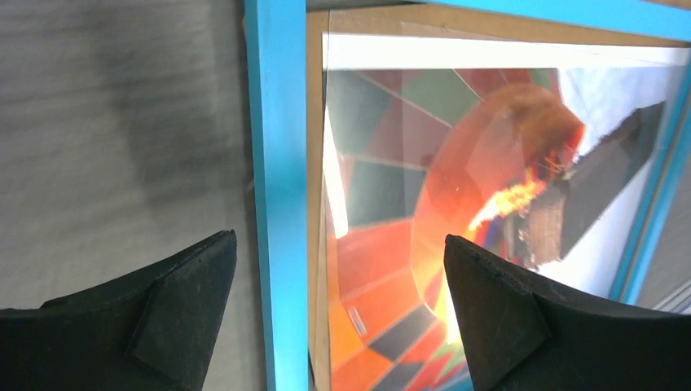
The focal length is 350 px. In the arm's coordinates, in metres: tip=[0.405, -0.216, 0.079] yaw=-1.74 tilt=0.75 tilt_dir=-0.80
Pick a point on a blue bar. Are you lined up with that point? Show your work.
Blue bar: at (275, 16)
Where the gripper would land if lowered vertically: (305, 215)
Gap right in the picture ~ -0.013 m
Gap up in the picture ~ 0.090 m
Picture right, in the arm's axes = (cos(yaw), sin(yaw)) = (cos(-1.74), sin(-1.74)) = (-0.168, -0.986)
Picture up, in the arm's axes = (-sin(yaw), cos(yaw)) = (0.986, -0.168)
Move = gap right * picture right + gap up * picture up = -0.013 * (-0.168, -0.986) + 0.090 * (0.986, -0.168) = (0.091, -0.002) m
New position = tip + move = (0.405, -0.216) + (0.091, -0.002) = (0.496, -0.218) m
Length of the move = sqrt(0.091**2 + (-0.002)**2) = 0.091 m
Lined up (within 0.02 m)? 0.091 >= 0.02, so no
